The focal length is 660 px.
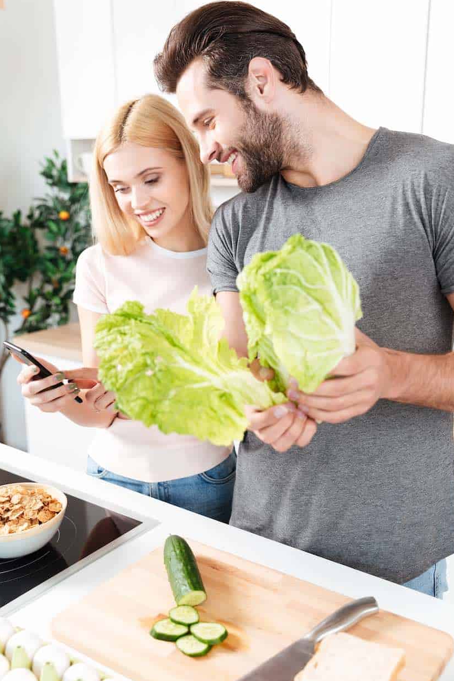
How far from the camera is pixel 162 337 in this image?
2.84 ft

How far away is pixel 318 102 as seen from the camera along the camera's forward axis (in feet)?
4.16

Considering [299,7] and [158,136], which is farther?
[299,7]

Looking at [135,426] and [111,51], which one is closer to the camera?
[135,426]

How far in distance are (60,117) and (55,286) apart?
3.04ft

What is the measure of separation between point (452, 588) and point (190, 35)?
73.6 inches

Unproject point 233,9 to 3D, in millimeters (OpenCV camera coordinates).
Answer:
(12, -614, 1207)

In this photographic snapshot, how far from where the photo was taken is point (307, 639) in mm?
890

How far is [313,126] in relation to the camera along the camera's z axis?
1.26m

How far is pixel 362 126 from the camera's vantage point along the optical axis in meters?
1.28

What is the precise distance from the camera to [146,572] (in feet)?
3.56

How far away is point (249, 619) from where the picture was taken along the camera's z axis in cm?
97

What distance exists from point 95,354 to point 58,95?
7.86 ft

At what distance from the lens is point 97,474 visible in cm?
170

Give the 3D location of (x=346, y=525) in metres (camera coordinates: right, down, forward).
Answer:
(0.23, 0.35, 1.25)

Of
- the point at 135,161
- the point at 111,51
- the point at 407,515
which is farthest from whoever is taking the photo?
the point at 111,51

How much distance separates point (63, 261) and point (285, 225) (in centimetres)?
241

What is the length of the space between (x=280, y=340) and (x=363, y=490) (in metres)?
0.58

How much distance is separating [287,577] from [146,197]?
908 millimetres

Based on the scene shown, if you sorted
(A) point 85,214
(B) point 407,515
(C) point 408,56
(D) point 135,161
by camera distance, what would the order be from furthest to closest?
(A) point 85,214
(C) point 408,56
(D) point 135,161
(B) point 407,515

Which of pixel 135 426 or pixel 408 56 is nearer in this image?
pixel 135 426

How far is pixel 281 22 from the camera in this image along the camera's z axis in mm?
1260

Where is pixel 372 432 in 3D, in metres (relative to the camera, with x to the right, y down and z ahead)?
(0.27, 0.17, 1.23)
